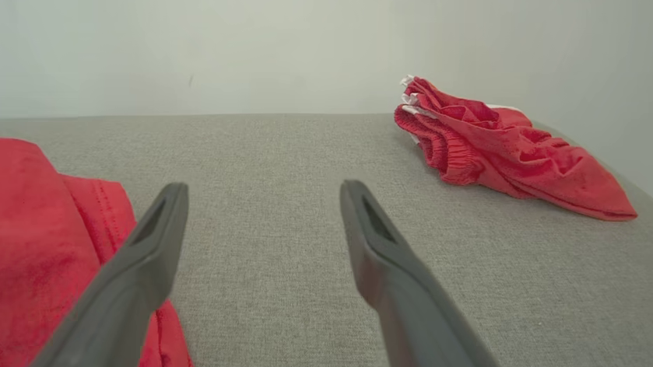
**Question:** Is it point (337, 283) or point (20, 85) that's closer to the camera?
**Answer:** point (337, 283)

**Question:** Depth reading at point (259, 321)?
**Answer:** ~21.4 cm

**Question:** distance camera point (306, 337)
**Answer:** ~20.9 cm

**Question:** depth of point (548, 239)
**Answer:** ~29.6 cm

